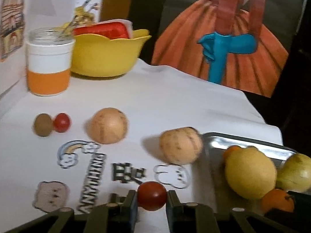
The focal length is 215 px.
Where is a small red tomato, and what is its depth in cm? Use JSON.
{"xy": [151, 195], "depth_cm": 15.1}
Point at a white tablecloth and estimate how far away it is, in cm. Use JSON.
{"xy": [178, 105], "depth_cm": 39.7}
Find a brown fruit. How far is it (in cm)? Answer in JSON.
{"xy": [43, 124], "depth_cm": 24.0}
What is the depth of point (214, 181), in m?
0.24
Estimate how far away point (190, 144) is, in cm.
23.0
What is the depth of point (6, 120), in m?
0.25
